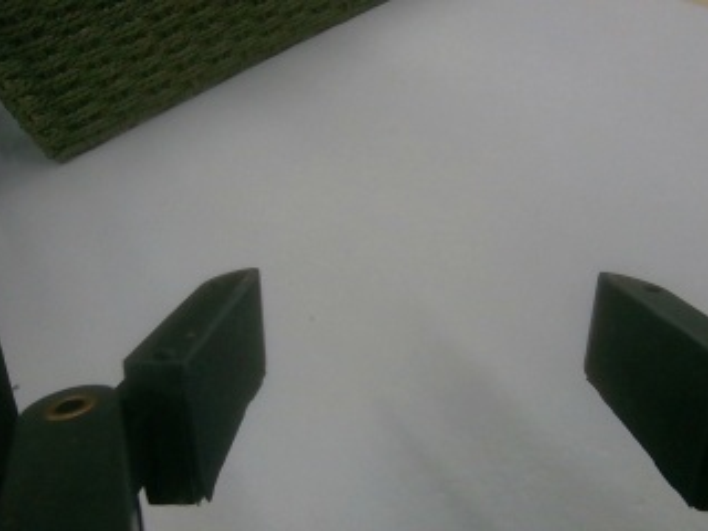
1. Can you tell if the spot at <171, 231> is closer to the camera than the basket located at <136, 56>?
Yes
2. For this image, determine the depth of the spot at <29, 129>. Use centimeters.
About 33.0 cm
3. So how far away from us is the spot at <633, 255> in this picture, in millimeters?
About 218 mm
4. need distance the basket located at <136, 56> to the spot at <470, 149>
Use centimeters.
About 24.0 cm
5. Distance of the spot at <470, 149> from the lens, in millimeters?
About 286 mm
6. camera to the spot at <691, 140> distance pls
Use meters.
About 0.257 m
